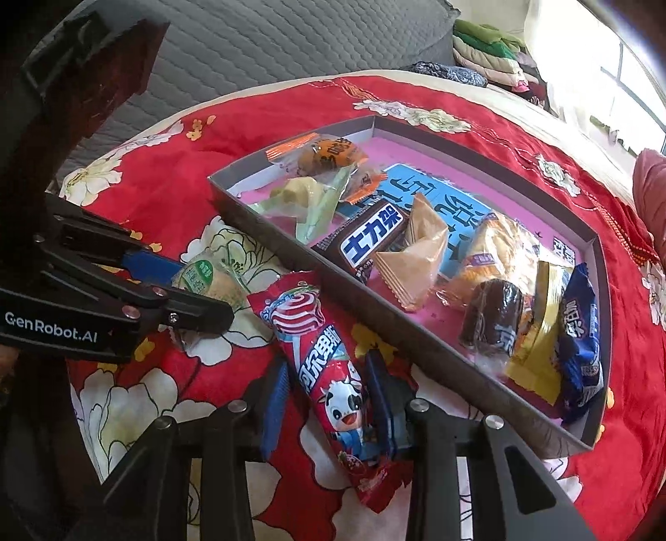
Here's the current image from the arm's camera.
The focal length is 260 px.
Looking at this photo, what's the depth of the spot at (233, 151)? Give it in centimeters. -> 27.4 cm
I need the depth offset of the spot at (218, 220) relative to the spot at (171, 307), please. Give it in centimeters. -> 7.4 cm
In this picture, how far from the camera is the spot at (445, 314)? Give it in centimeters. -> 13.0 cm
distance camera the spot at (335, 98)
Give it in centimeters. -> 38.0 cm
